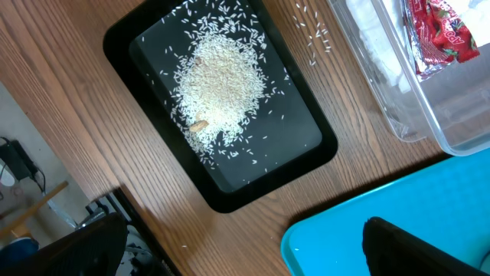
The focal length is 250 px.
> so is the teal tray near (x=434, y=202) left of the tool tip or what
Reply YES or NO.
NO.
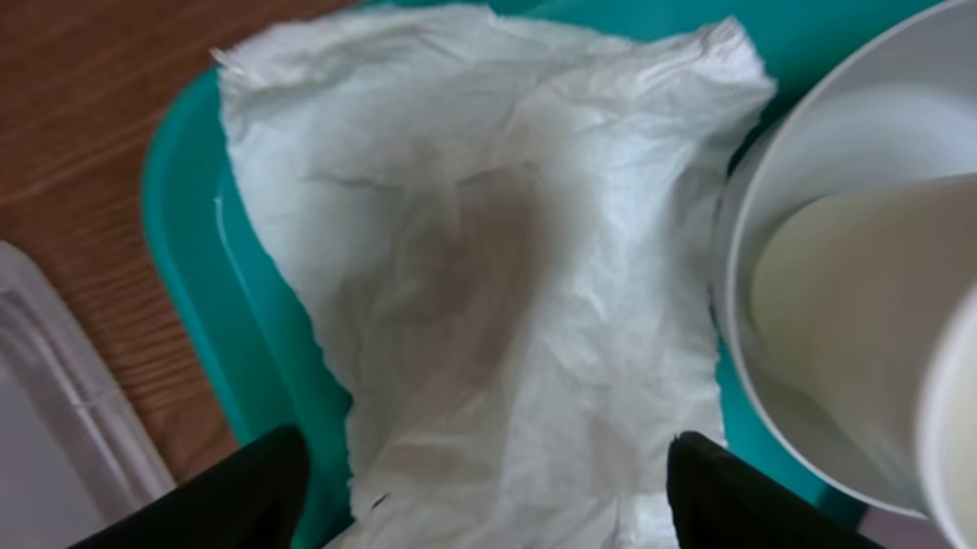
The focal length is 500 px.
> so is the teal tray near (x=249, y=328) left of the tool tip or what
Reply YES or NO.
YES.
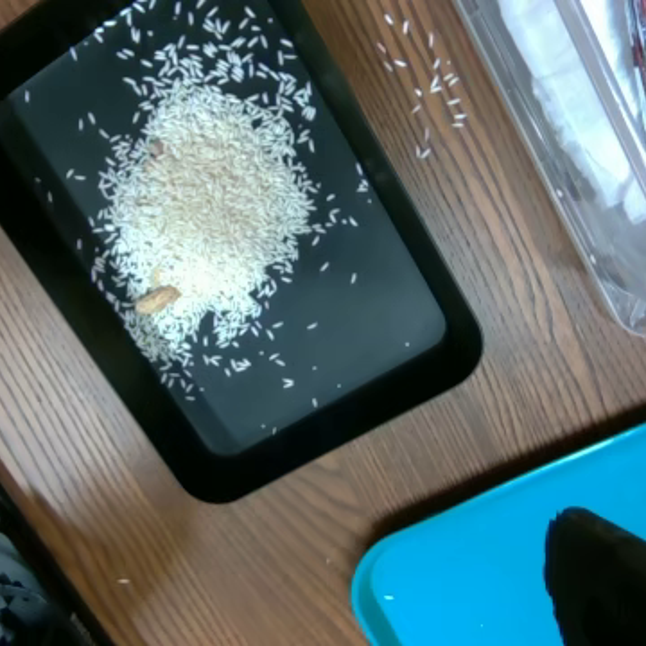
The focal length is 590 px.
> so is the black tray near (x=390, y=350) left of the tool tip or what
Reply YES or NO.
NO.
